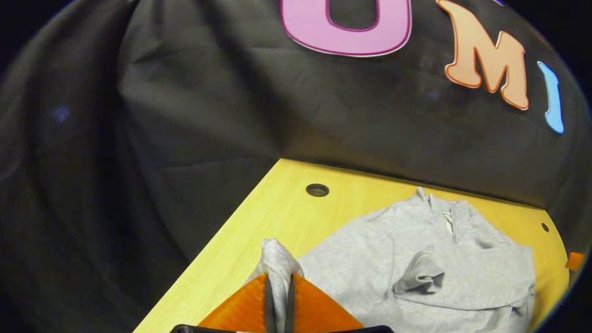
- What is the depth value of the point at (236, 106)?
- 48.8 centimeters.
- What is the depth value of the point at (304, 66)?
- 42.1 centimeters.
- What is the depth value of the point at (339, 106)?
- 46.8 centimeters.
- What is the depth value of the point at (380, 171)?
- 55.1 centimeters.
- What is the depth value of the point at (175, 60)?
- 39.1 centimeters.
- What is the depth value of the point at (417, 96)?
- 41.2 centimeters.
